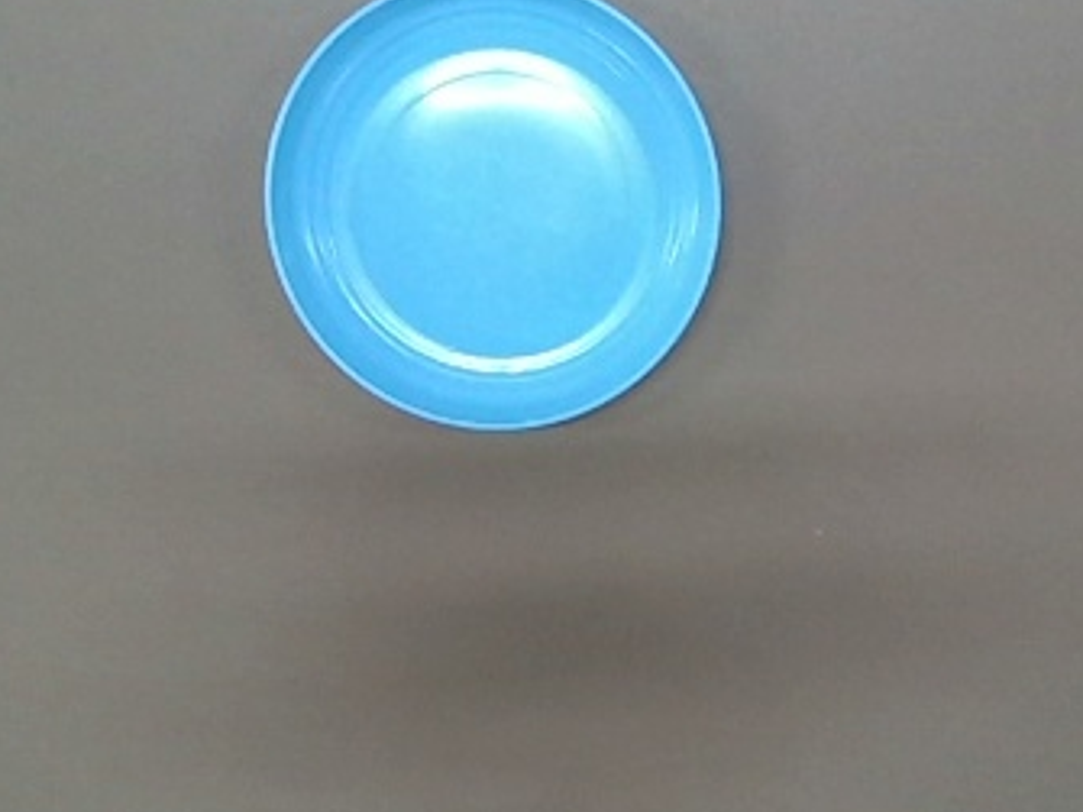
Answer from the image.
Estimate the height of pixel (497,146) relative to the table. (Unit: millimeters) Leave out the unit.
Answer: 0
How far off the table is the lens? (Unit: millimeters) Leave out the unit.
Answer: 572
